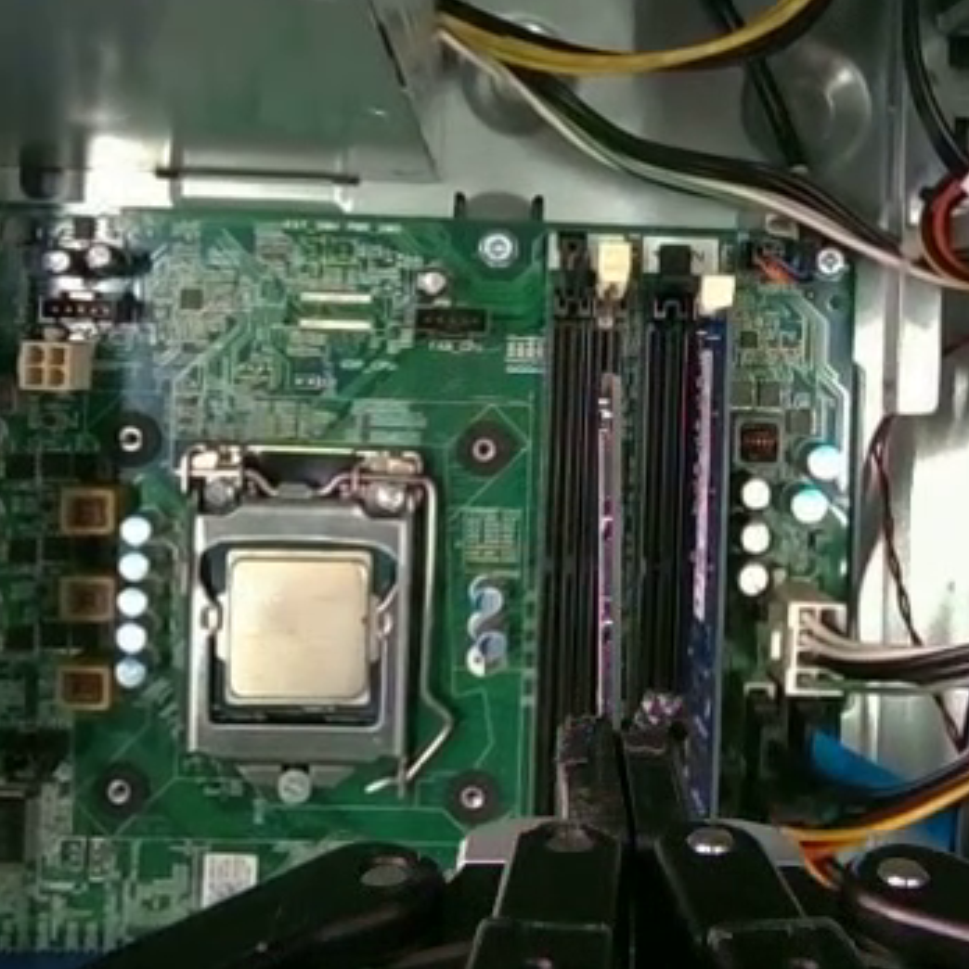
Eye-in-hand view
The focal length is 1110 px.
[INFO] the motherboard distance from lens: 233 millimeters.
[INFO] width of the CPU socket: 46 millimeters.
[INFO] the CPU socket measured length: 66 millimeters.
